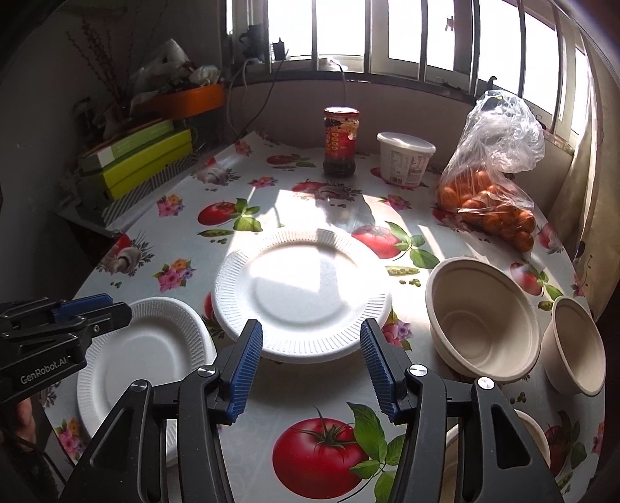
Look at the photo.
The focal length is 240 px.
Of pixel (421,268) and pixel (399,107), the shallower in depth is pixel (421,268).
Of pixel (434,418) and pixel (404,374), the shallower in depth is pixel (434,418).
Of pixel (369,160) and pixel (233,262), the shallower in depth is pixel (233,262).
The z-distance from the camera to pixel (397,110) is 0.48 meters.
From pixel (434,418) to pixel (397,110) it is 0.64 meters.
